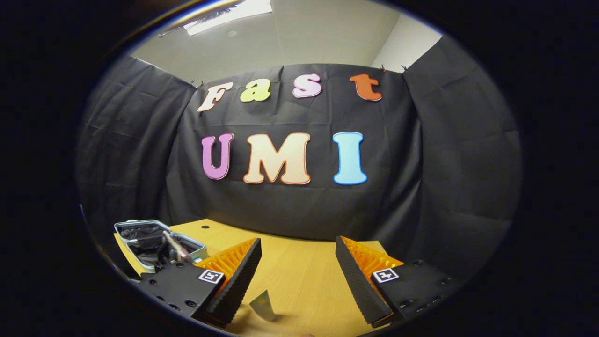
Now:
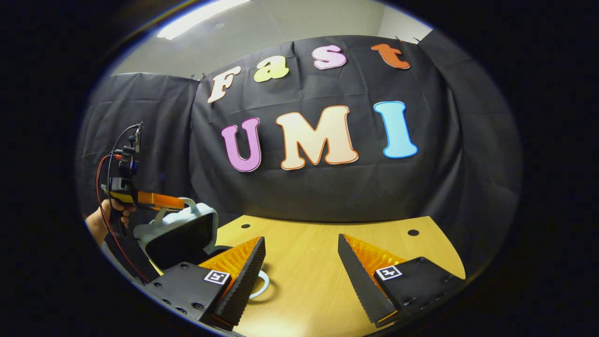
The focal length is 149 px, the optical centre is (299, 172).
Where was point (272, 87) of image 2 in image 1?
[252, 108]
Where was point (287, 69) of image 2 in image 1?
[269, 93]
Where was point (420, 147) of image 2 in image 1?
[370, 176]
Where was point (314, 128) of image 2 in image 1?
[277, 150]
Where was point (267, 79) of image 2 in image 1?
[250, 100]
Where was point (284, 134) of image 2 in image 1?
[251, 151]
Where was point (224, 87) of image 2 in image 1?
[215, 99]
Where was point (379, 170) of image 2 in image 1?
[328, 193]
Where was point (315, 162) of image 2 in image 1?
[272, 179]
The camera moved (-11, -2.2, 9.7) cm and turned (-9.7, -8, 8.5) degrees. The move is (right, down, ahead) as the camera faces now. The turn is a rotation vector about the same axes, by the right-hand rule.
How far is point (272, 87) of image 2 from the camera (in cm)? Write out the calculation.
Same point in image 1: (252, 108)
Lens distortion: too large to triangulate
Depth ≈ 68.9 cm
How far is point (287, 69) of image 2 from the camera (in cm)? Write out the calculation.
Same point in image 1: (269, 93)
Lens distortion: too large to triangulate
Depth ≈ 66.0 cm
